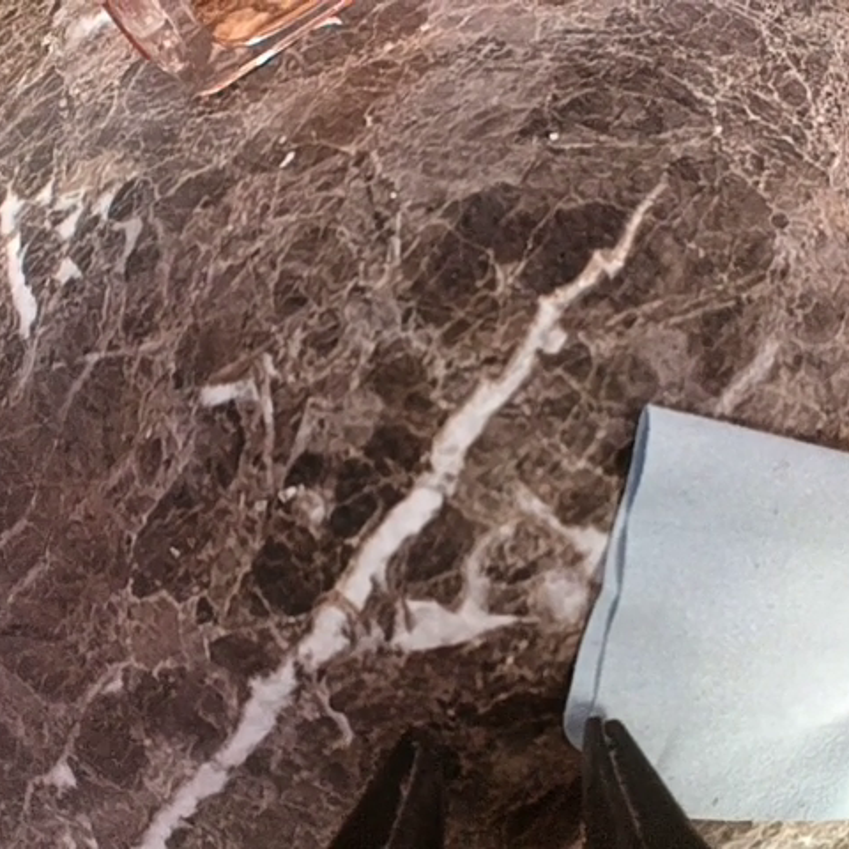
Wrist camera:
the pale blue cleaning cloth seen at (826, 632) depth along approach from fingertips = 1.0 centimetres
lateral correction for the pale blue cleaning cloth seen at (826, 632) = right
